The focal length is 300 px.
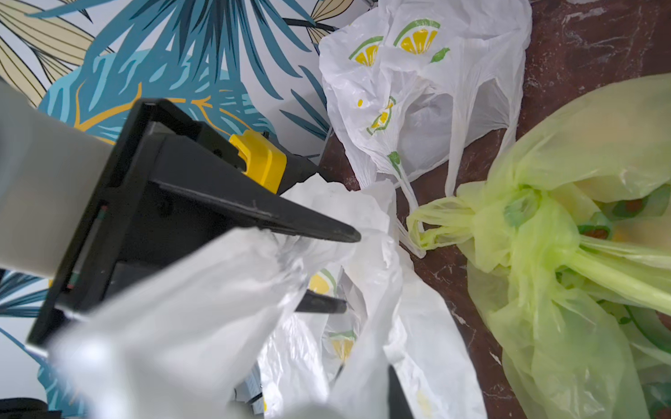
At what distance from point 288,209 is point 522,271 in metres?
0.15

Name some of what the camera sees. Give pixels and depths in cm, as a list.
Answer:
- knot (520, 211): 18.8 cm
- yellow-green bag (594, 174): 16.7 cm

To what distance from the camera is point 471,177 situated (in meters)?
0.36

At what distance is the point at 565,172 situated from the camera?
0.17 meters

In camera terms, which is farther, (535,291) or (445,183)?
(445,183)

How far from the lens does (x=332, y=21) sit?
2.157 ft

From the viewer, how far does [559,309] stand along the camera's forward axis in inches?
6.56

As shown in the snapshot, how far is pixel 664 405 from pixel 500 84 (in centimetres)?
29.3

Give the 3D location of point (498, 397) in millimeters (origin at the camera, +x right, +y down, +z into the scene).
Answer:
(168, 179, 299)

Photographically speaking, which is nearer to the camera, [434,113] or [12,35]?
[434,113]

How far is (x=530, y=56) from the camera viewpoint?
332mm

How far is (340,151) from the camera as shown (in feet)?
2.01

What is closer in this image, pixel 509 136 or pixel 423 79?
pixel 509 136

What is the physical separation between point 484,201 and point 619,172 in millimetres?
81

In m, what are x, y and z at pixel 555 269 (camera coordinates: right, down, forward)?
(0.133, 0.034, 0.172)

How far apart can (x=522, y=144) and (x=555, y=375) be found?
0.467ft

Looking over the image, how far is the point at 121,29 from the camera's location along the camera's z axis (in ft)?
1.66

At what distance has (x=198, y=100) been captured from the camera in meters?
0.59
